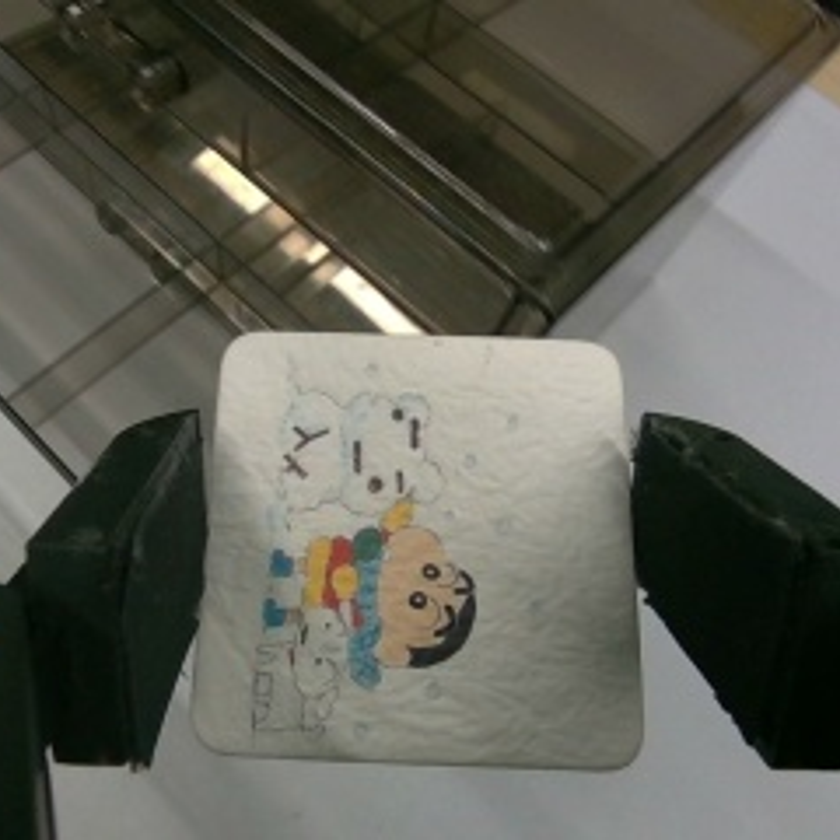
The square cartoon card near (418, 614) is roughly 1.9 in across.
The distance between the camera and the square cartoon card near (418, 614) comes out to 3.3 in.
